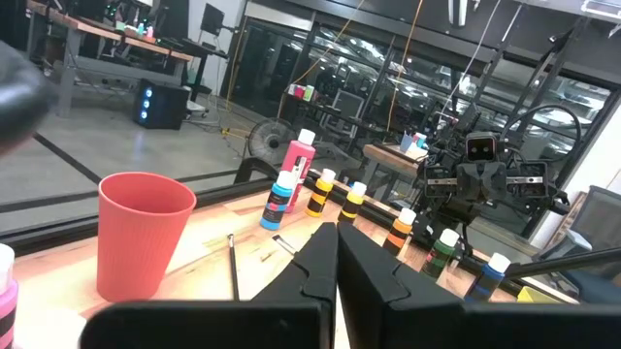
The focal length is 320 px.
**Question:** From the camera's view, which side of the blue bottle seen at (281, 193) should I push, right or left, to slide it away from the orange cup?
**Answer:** left

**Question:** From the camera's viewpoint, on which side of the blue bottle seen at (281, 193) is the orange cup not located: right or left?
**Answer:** right

